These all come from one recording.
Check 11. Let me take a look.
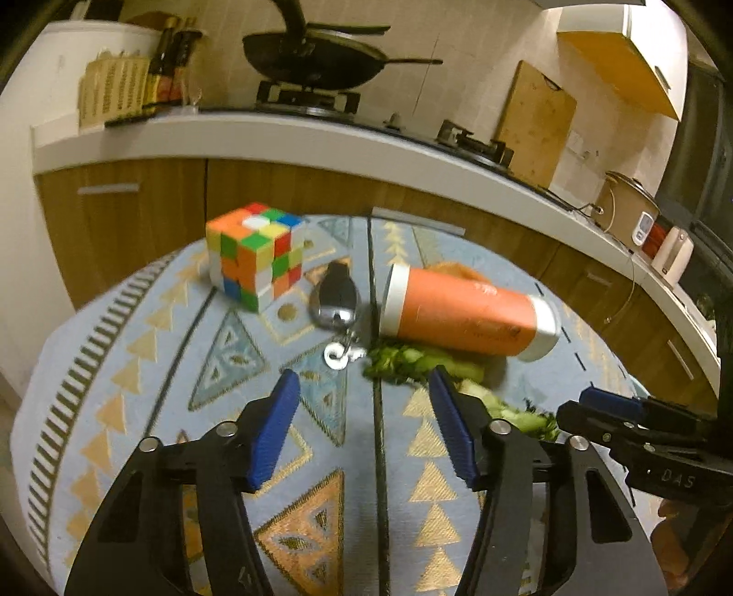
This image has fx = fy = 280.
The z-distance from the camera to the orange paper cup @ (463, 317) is 17 cm.
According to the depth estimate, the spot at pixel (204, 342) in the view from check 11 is 17 cm from the camera.
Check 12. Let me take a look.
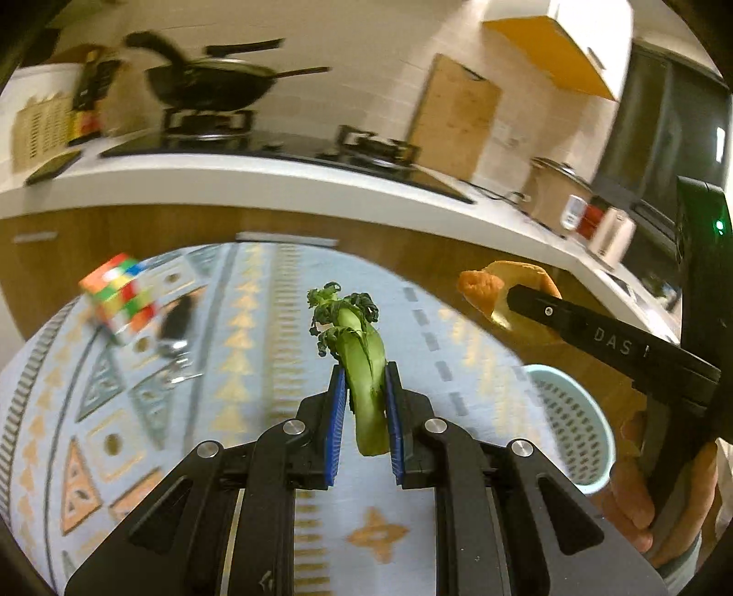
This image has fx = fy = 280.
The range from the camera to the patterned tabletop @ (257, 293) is 30 cm.
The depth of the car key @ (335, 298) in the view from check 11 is 21 cm.
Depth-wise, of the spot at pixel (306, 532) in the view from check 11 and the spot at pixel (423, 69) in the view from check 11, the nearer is the spot at pixel (306, 532) in the view from check 11.
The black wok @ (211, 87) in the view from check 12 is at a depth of 34 cm.
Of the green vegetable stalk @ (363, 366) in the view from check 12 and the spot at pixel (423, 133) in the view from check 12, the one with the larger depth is the spot at pixel (423, 133) in the view from check 12.
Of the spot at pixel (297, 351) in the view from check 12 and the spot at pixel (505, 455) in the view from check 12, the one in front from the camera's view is the spot at pixel (505, 455) in the view from check 12.
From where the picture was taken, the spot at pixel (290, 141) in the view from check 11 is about 28 cm away.
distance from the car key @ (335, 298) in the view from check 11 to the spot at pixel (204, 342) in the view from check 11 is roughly 10 cm
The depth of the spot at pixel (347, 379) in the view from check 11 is 17 cm.
